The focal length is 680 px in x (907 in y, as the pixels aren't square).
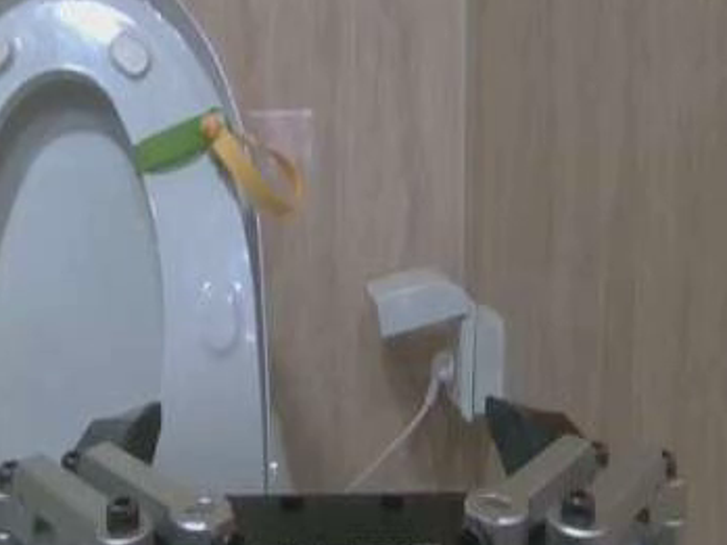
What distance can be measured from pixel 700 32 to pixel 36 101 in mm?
556

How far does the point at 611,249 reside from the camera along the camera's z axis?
614 millimetres

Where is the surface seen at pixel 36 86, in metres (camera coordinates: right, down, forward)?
(-0.299, -0.127, 0.583)

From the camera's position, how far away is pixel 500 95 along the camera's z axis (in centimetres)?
84.9

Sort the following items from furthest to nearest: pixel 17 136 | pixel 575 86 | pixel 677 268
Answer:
1. pixel 575 86
2. pixel 17 136
3. pixel 677 268

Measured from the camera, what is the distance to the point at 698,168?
1.645 feet

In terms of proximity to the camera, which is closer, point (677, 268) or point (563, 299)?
point (677, 268)

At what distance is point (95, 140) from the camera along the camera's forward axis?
0.619 metres

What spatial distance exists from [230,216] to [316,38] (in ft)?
1.310

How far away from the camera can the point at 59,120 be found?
60.9 centimetres

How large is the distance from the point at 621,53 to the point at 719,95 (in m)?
0.124

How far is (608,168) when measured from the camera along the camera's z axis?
0.613m

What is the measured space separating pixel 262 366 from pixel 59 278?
0.700ft

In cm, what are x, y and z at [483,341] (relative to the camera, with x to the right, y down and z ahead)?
(14.8, 6.3, 87.7)

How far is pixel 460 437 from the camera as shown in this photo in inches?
38.97

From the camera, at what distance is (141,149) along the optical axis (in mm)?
585

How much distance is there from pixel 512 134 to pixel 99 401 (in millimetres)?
515

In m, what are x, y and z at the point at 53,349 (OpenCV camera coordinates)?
(-0.292, 0.054, 0.611)

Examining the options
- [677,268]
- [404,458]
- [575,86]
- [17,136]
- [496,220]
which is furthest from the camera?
[404,458]

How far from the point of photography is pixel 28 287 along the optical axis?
608 millimetres

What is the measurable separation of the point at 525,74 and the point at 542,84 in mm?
44

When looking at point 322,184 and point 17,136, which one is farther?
point 322,184

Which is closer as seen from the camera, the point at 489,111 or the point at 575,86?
the point at 575,86
